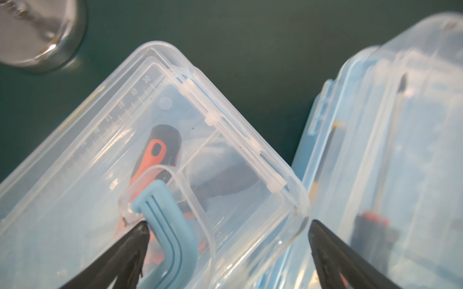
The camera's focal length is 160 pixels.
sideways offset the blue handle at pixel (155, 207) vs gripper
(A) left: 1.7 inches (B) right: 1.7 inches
A

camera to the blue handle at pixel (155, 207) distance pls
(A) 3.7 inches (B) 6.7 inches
A

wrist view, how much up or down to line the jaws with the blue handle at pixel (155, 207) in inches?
up: 0.5 inches

